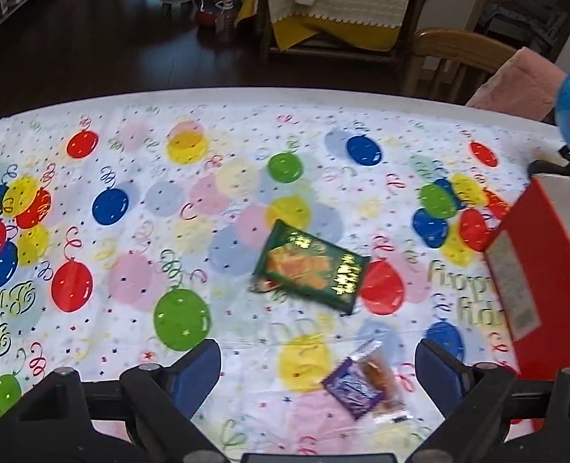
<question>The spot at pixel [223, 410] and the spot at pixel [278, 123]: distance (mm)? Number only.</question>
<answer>321</answer>
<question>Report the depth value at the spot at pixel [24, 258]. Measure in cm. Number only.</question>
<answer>30.2</answer>
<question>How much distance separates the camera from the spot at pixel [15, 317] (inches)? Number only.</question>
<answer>10.5</answer>
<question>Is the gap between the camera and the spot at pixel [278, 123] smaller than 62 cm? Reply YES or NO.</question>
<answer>YES</answer>
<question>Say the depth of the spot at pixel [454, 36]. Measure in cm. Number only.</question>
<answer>70.6</answer>
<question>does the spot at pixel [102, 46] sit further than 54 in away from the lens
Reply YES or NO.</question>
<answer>YES</answer>
